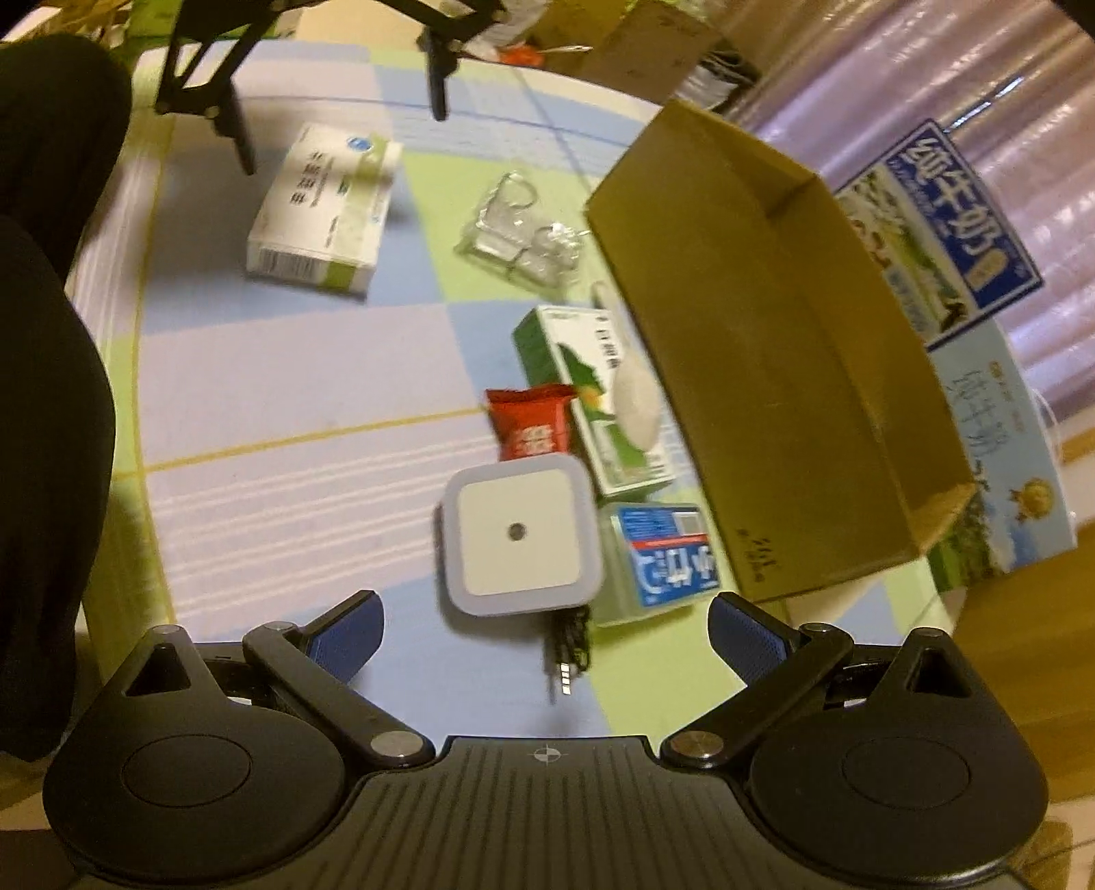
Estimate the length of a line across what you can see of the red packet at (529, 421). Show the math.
Real size ≈ 3.7 cm
Opposite edges: (493, 425), (570, 418)
Size in the image = sqrt((570 - 493)^2 + (425 - 418)^2) = 77 px
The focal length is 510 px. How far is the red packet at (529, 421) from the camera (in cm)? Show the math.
Depth = focal length * real size / size in the image = 510 * 3.7 / 77 = 24.5 cm
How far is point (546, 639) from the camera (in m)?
0.219
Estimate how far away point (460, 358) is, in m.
0.253
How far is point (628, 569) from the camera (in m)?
0.218
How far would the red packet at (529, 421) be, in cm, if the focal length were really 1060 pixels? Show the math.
Depth = focal length * real size / size in the image = 1060 * 3.7 / 77 = 50.9 cm
